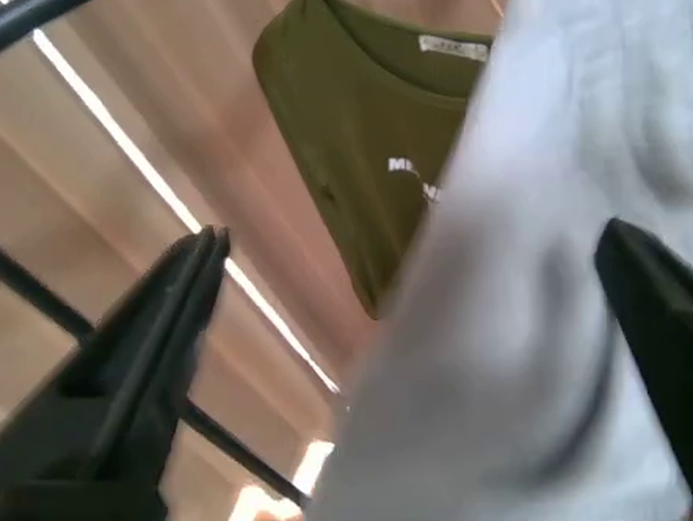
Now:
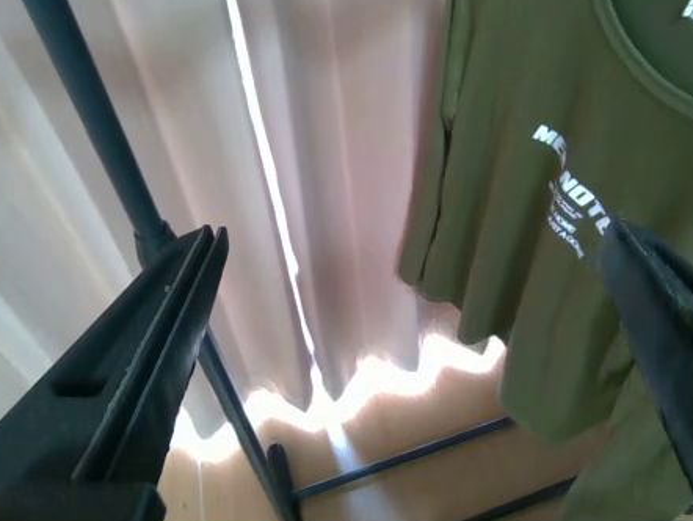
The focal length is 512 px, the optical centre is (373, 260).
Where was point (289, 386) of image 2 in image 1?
[329, 437]
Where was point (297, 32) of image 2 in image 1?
[190, 169]
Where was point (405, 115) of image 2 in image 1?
[306, 188]
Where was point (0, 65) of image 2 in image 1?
out of view
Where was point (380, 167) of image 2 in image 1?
[308, 234]
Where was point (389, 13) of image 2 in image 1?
[253, 125]
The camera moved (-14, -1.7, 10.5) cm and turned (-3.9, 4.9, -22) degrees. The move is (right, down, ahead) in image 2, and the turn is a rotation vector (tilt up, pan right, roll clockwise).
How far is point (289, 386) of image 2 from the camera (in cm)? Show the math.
Match in image 1: (329, 437)
Lens distortion: small
With the camera's turn undone = (329, 437) rotated by (3.9, -4.9, 22) degrees = (230, 365)
Shift in x = 230 - 289 = -59 px
Pixels from centre = 230 - 373 = -143 px
Depth = (focal length × move right - pixels from centre × move ahead) / shift = (512 × (-14) - (-143) × 10.5) / (-59) = (-7168 - (-1501.5)) / (-59) = -5666.5 / (-59) = 96.0 cm
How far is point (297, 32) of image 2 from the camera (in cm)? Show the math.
Match in image 1: (190, 169)
Lens distortion: small
With the camera's turn undone = (190, 169) rotated by (3.9, -4.9, 22) degrees = (193, 56)
Shift in x = 193 - 297 = -104 px
Pixels from centre = 193 - 373 = -180 px
Depth = (focal length × move right - pixels from centre × move ahead) / shift = (512 × (-14) - (-180) × 10.5) / (-104) = (-7168 - (-1890)) / (-104) = -5278 / (-104) = 50.8 cm
